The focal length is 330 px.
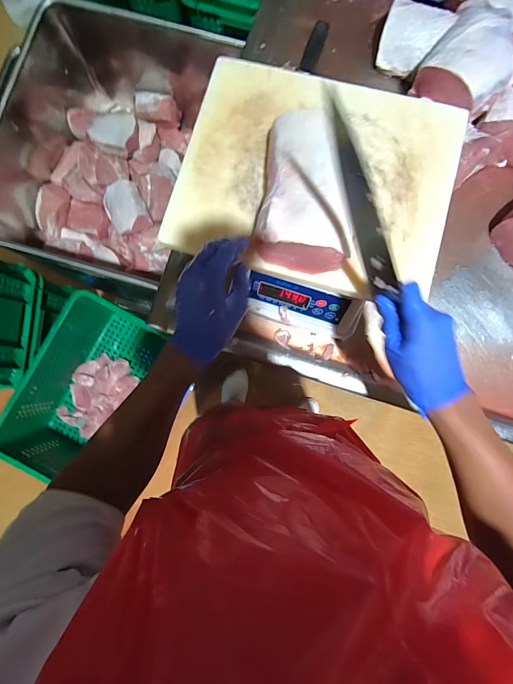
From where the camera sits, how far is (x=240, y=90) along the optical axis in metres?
0.49

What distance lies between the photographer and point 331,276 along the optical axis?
1.458ft

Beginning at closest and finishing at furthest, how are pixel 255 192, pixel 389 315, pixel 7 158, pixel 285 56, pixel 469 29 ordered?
pixel 389 315, pixel 255 192, pixel 469 29, pixel 285 56, pixel 7 158

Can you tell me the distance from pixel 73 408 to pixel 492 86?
4.659ft

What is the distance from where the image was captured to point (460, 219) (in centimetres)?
63.7

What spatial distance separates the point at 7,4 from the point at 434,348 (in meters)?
2.44

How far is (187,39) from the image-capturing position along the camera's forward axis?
1.05m

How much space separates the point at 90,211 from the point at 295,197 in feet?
2.88

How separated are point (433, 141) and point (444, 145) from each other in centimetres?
1.6

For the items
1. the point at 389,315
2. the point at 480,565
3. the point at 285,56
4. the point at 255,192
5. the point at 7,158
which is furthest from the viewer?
the point at 7,158

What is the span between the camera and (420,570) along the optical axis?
0.593 feet

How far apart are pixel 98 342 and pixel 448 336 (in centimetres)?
114.9

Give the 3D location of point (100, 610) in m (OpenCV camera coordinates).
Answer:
(-0.069, 0.120, 0.147)

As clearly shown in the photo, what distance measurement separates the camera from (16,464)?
3.225ft

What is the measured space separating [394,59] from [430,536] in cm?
82.8

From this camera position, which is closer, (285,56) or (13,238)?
(285,56)

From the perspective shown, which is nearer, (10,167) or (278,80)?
(278,80)

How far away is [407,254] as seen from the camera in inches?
17.68

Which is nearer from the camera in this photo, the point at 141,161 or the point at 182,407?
the point at 141,161

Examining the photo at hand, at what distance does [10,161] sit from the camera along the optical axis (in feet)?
3.10

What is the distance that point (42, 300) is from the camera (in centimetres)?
102.9

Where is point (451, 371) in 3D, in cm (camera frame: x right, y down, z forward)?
(21.0, 3.2, 35.3)

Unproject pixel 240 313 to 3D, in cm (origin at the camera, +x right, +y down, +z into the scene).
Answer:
(-1.9, -3.4, 38.9)
